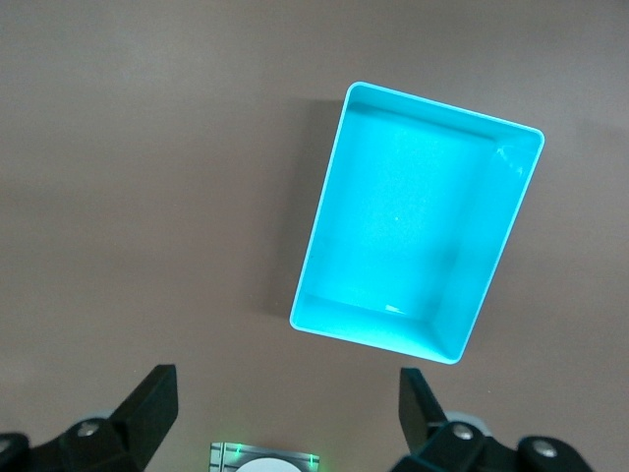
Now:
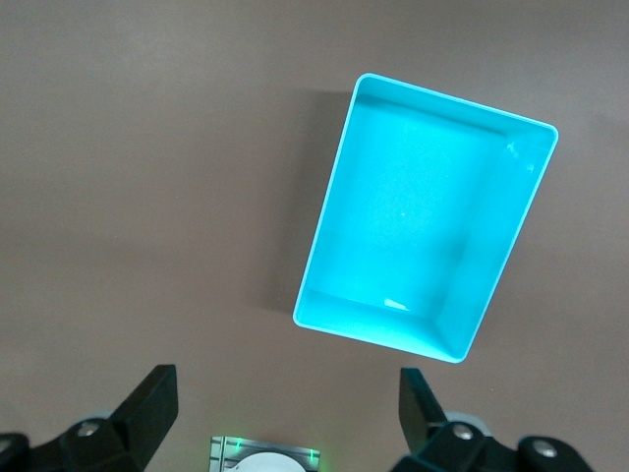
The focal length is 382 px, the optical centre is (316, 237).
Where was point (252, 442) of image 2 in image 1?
[251, 447]
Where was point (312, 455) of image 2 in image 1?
[311, 461]
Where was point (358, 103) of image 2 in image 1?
[350, 111]
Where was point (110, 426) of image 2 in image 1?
on the gripper
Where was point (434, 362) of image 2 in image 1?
[431, 363]
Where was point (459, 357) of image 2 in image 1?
[454, 358]
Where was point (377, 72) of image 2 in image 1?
[368, 80]
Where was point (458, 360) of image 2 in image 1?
[454, 361]
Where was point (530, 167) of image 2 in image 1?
[519, 170]
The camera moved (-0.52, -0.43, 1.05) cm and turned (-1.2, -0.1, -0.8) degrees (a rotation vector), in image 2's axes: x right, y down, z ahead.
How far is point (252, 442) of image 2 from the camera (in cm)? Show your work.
Same point in image 1: (251, 447)
Lens distortion: small
With the camera's turn undone = (251, 447) rotated by (1.2, 0.1, 0.8) degrees = (250, 436)
Disparity in y = 436 - 442 = -6 px, too small to triangulate
Depth ~ 67.5 cm
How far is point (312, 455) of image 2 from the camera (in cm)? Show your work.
Same point in image 1: (311, 461)
Lens distortion: small
With the camera's turn undone = (311, 461) rotated by (1.2, 0.1, 0.8) degrees = (309, 450)
Disparity in y = 450 - 455 = -5 px, too small to triangulate
Depth ~ 68.2 cm
